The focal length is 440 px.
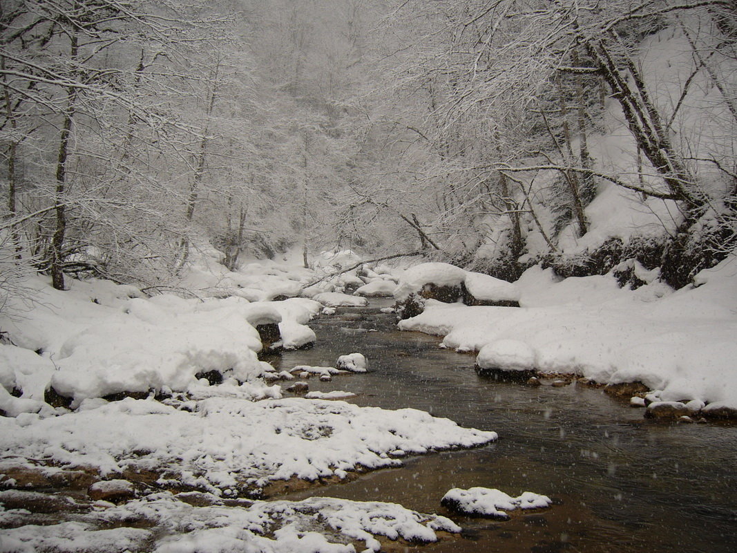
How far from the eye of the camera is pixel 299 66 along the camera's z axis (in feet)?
111

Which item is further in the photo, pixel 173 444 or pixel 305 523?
pixel 173 444

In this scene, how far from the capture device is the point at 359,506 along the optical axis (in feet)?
13.3

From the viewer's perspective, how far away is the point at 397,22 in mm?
9727

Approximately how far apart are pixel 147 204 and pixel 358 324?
834 cm

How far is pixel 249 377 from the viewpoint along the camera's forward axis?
856cm

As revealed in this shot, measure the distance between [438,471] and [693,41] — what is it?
519 inches

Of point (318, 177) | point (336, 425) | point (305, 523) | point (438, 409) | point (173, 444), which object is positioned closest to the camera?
point (305, 523)

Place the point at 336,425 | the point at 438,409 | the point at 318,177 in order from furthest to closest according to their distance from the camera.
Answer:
1. the point at 318,177
2. the point at 438,409
3. the point at 336,425

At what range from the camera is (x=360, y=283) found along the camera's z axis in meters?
28.2

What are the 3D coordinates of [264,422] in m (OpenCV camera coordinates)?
(-1.40, 1.96, 5.94)

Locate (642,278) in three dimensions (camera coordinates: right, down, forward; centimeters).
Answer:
(744, 5, 1196)

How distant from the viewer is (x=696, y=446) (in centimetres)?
548

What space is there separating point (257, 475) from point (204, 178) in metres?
15.4

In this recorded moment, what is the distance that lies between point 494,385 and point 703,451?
3586mm

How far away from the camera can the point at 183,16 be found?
8.00 metres

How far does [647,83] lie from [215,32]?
1445cm

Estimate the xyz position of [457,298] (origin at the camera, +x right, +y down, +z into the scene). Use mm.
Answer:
(3224, 787, 15961)

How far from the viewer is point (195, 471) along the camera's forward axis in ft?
15.4

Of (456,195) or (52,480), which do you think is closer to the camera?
(52,480)

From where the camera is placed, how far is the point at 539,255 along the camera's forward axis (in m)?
17.3

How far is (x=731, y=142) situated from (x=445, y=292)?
924cm

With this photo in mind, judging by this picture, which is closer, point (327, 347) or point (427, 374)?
point (427, 374)
